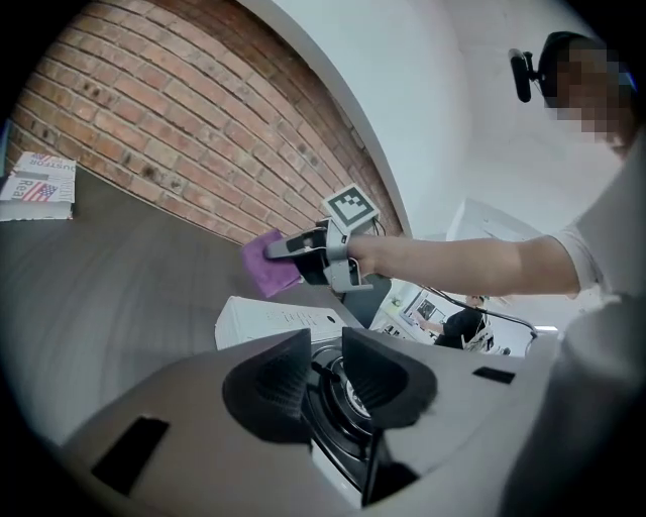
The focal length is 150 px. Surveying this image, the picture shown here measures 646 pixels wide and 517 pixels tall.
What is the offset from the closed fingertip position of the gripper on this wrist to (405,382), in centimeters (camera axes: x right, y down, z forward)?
(2.4, -0.3, -6.4)

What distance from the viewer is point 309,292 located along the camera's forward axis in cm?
61.2

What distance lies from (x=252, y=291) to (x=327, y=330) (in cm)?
22.1

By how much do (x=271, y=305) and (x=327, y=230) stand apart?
0.487ft

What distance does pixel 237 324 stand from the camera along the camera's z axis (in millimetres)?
160

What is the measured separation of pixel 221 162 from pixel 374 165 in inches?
28.94

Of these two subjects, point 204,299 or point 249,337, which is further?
point 204,299

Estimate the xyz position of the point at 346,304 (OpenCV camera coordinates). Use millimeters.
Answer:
(135, 319, 962)

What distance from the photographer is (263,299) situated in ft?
1.223

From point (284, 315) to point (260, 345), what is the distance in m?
0.167

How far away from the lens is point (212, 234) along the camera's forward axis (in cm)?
45.8

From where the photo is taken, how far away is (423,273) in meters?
0.202

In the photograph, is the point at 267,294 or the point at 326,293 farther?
the point at 326,293

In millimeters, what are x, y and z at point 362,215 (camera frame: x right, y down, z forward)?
(52, -57, 210)

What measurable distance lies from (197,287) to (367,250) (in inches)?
12.85

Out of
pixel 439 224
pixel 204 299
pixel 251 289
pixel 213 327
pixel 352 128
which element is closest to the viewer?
pixel 213 327

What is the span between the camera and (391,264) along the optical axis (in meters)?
0.223

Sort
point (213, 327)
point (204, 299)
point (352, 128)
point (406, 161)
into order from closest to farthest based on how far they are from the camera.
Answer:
point (213, 327)
point (204, 299)
point (352, 128)
point (406, 161)

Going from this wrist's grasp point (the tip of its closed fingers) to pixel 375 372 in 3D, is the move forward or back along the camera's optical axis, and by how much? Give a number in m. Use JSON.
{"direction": "back", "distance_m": 0.044}

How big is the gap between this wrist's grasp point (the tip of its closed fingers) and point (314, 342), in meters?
0.135

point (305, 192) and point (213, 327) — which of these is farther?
point (305, 192)

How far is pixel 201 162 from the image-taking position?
347 millimetres

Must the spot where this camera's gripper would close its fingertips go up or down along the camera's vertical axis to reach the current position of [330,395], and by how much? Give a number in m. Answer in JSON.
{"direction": "down", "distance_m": 0.103}

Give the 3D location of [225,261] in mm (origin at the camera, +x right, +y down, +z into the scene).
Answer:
(-291, 16, 395)

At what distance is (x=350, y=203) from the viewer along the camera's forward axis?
0.215 meters

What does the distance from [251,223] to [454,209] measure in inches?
61.36

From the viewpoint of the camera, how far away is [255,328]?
0.166 meters
